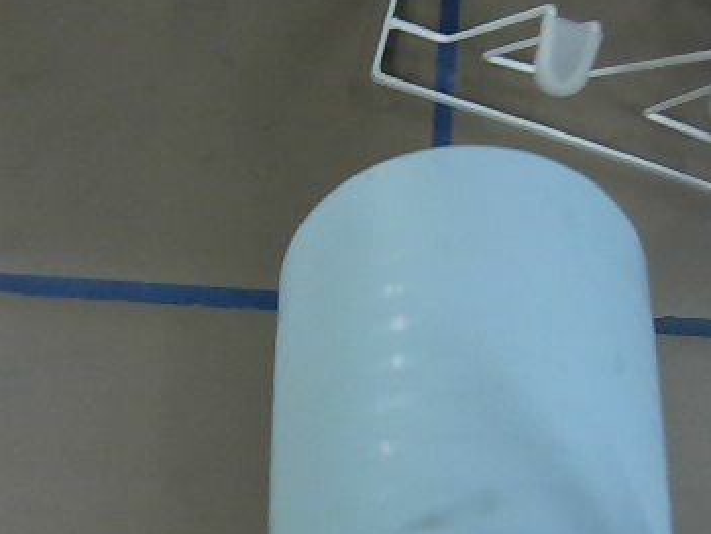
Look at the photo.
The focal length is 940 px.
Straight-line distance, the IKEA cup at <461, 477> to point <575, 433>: two centimetres.
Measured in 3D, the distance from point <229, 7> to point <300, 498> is thirty-six centimetres.
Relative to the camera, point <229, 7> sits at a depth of forty-six centimetres.
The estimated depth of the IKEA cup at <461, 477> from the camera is thirteen centimetres.
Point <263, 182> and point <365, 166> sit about five centimetres from each other.
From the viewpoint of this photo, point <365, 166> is forty-seven centimetres away.
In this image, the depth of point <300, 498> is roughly fourteen centimetres.
